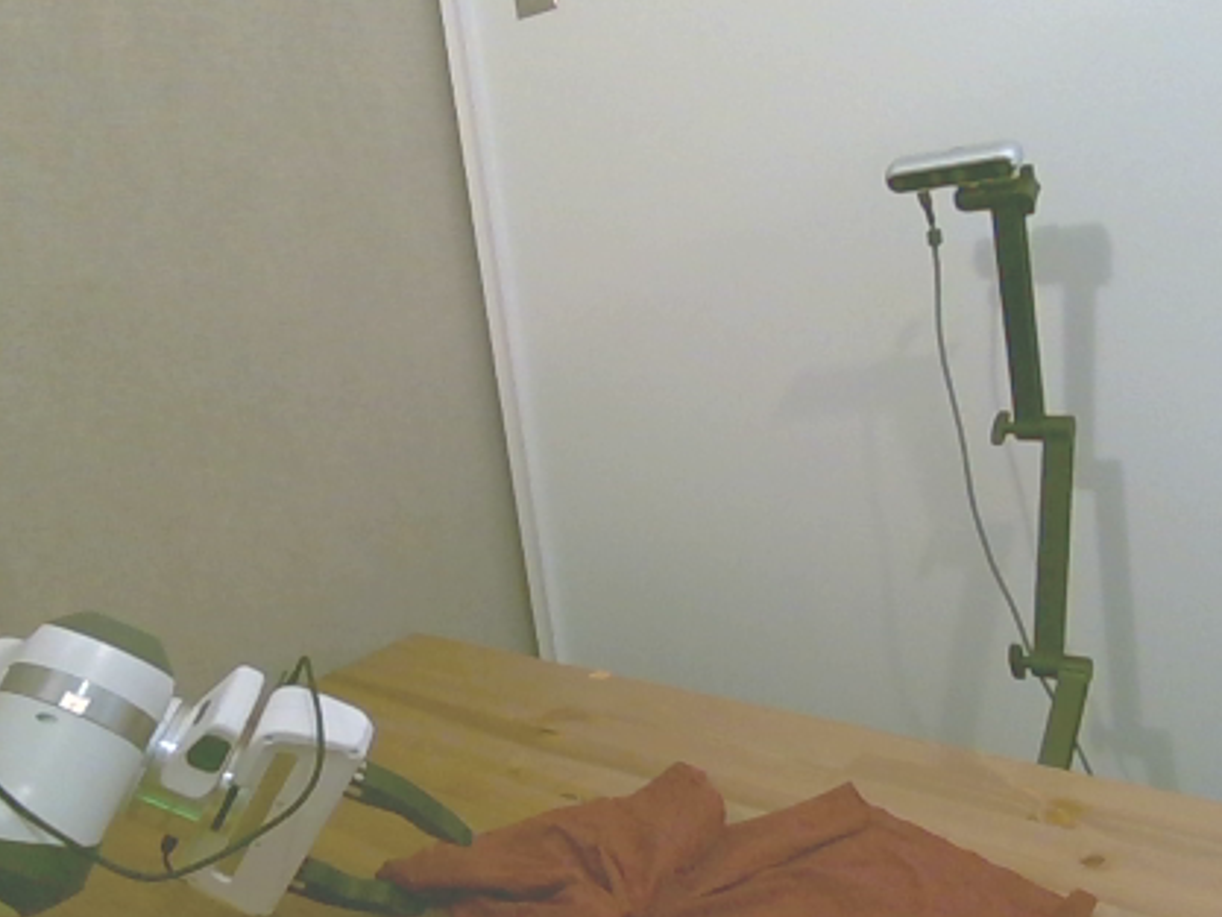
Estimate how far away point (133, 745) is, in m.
0.697
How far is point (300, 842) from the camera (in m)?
0.818
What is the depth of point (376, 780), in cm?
80.7
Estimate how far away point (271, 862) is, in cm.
83.0
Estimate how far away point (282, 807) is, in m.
0.801
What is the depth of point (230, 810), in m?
0.788
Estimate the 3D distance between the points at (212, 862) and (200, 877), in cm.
1.6
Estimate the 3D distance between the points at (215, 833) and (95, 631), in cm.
20.2
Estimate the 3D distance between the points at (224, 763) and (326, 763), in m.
0.067
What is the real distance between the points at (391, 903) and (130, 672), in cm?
28.6
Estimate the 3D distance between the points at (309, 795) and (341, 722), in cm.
6.2
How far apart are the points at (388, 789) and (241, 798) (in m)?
0.101
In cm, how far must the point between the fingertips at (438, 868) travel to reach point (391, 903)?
4.6
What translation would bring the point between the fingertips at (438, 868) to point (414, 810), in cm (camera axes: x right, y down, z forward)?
-1.1, -5.4, -4.1
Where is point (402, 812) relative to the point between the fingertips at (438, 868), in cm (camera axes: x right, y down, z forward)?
-1.9, -5.3, -4.3
